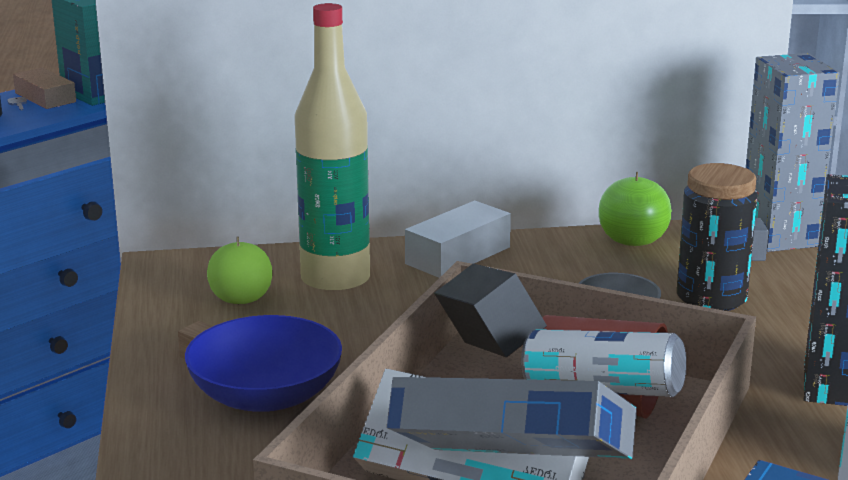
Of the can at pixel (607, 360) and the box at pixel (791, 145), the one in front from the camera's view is the can.
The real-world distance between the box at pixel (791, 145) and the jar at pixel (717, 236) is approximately 0.6 feet.
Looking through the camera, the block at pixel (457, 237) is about 5.3 feet away.
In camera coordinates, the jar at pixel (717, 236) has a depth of 4.9 feet.
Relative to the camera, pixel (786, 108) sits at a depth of 5.2 feet.
